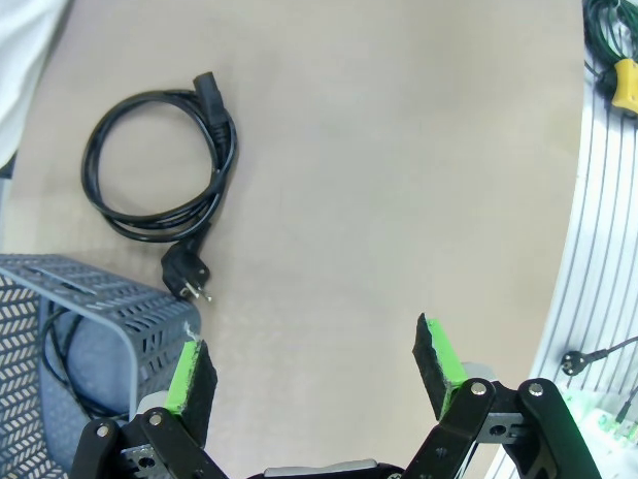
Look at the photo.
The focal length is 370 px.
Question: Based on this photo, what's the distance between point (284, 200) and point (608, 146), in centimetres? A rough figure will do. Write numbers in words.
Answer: forty-seven centimetres

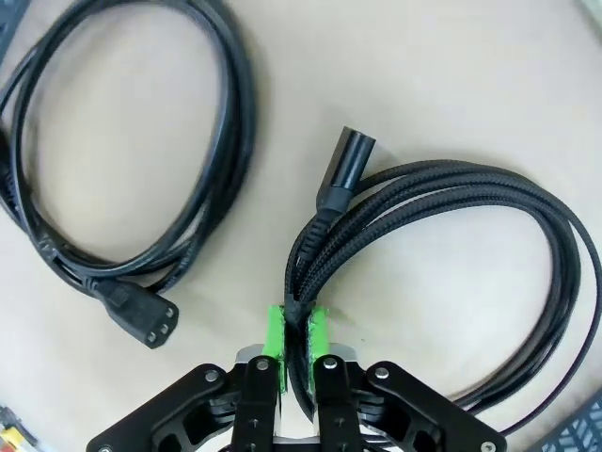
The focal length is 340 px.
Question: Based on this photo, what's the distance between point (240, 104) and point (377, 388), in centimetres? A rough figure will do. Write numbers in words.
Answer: eleven centimetres

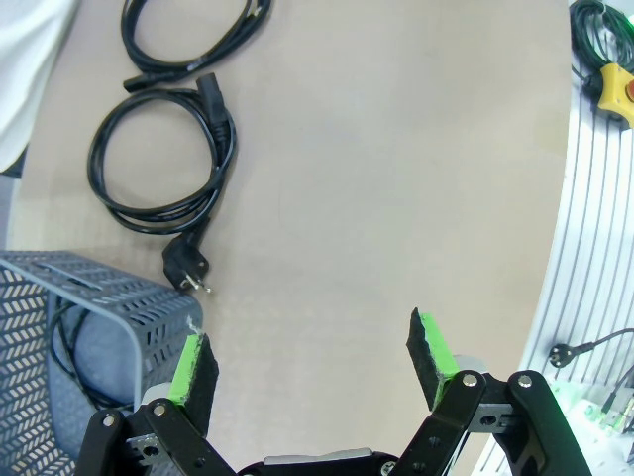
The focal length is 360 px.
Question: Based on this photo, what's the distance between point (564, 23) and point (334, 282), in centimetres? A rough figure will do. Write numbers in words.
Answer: thirty-eight centimetres

